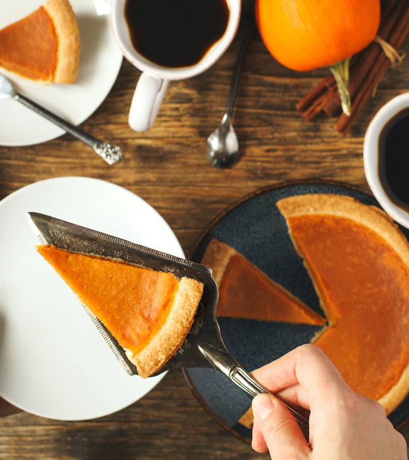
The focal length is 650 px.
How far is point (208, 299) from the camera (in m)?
0.441
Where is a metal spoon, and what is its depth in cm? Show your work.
Position in the image: (225, 131)
Edges: (217, 166), (254, 23)
Apparent span = √((254 - 217)² + (166 - 23)²) = 148 px
Physical span ≈ 12.0 cm
Depth = focal length · physical span / apparent span = 650 · 12.0 / 148 = 52.7 cm
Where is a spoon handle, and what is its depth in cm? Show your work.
Position in the image: (76, 132)
Edges: (15, 94), (120, 159)
Apparent span = √((120 - 15)² + (159 - 94)²) = 123 px
Physical span ≈ 9.9 cm
Depth = focal length · physical span / apparent span = 650 · 9.9 / 123 = 52.3 cm
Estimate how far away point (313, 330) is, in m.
0.539
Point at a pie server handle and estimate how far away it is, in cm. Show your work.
Position in the image: (244, 379)
Edges: (199, 345), (309, 432)
Apparent span = √((309 - 199)² + (432 - 345)²) = 140 px
Physical span ≈ 9.3 cm
Depth = focal length · physical span / apparent span = 650 · 9.3 / 140 = 43.2 cm
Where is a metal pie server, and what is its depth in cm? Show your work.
Position in the image: (205, 317)
Edges: (30, 212), (307, 426)
Apparent span = √((307 - 30)² + (426 - 212)²) = 350 px
Physical span ≈ 23.6 cm
Depth = focal length · physical span / apparent span = 650 · 23.6 / 350 = 43.8 cm
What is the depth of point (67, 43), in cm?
50.6
